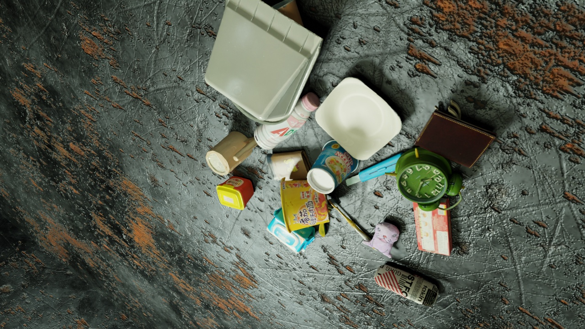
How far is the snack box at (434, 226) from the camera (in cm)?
97.4
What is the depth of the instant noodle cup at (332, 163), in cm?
98.2
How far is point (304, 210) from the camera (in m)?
1.01
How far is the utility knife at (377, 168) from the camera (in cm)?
97.9
